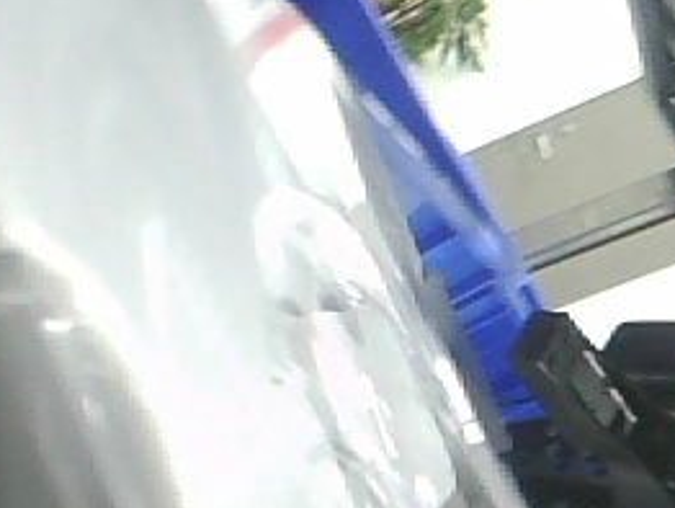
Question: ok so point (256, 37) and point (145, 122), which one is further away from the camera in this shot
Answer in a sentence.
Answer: I think point (256, 37).

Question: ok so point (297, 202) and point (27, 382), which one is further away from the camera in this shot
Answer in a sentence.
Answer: I think point (297, 202).

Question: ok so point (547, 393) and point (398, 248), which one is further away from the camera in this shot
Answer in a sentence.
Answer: I think point (547, 393).

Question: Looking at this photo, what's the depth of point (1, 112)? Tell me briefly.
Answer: 3.9 inches or so.

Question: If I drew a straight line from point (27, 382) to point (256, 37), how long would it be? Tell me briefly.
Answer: Roughly 4.4 inches in a straight line.

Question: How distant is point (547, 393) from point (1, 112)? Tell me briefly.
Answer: Estimated: 12.9 inches.

